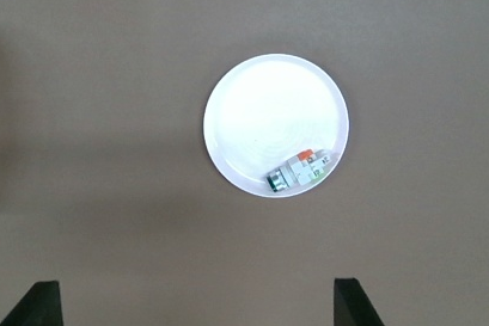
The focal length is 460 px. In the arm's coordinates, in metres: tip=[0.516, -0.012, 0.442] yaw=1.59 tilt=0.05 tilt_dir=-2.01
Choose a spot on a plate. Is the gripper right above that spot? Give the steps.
Plate: at (275, 106)
Where the gripper would land: (233, 134)
Error right in the image ~ 0.054 m
Error up in the image ~ 0.036 m
Image right, in the arm's axes = (cos(yaw), sin(yaw)) = (cos(1.59), sin(1.59)) = (-0.019, 1.000)
Image up, in the arm's axes = (-sin(yaw), cos(yaw)) = (-1.000, -0.019)
Move = error right * image right + error up * image up = 0.054 * (-0.019, 1.000) + 0.036 * (-1.000, -0.019) = (-0.037, 0.053) m
Target = tip + move = (0.516, -0.012) + (-0.037, 0.053) = (0.479, 0.041) m
Length of the move = sqrt((-0.037)**2 + 0.053**2) = 0.065 m
Lined up (within 0.02 m)? 0.065 >= 0.02, so no
